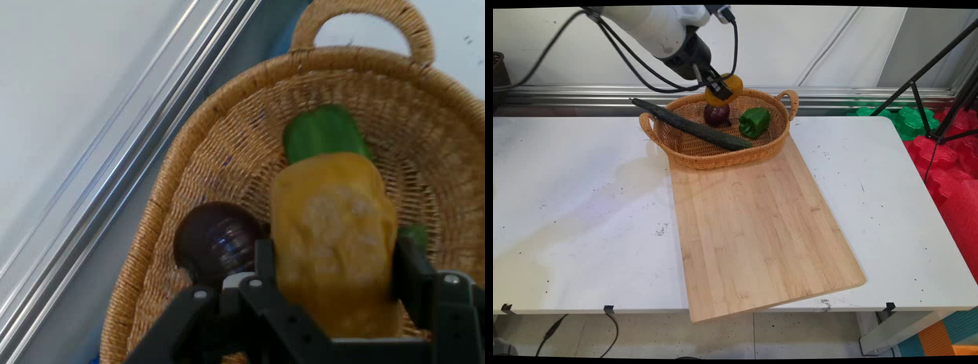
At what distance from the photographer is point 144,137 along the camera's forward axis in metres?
0.547

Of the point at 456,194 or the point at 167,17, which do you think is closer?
the point at 456,194

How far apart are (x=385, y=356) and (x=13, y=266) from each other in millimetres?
506

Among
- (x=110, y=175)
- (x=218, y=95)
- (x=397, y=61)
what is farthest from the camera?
(x=110, y=175)

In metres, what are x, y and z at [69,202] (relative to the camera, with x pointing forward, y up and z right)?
(0.531, -0.023, -0.191)

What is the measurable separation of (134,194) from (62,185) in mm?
79

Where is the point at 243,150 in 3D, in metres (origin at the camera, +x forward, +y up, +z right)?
(0.441, 0.030, 0.000)

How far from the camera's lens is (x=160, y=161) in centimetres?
57.4

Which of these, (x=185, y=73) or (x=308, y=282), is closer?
(x=308, y=282)

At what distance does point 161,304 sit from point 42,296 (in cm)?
19.1

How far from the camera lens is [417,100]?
0.372 m

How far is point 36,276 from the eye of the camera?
512mm

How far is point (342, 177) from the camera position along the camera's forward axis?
174 millimetres

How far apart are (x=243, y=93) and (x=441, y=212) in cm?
18.7

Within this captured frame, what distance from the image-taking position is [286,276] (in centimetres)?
16.6

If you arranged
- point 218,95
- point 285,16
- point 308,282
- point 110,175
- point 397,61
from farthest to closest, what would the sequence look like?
point 285,16 → point 110,175 → point 218,95 → point 397,61 → point 308,282

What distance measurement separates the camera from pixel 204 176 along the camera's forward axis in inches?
16.78

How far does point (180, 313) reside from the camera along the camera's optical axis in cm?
12.2

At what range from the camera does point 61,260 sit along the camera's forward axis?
521 mm

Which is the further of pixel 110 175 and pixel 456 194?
pixel 110 175

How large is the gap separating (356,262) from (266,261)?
0.031 m

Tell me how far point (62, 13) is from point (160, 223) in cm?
30.7

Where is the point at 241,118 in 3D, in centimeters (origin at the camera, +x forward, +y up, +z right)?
(42.8, 5.7, 0.0)
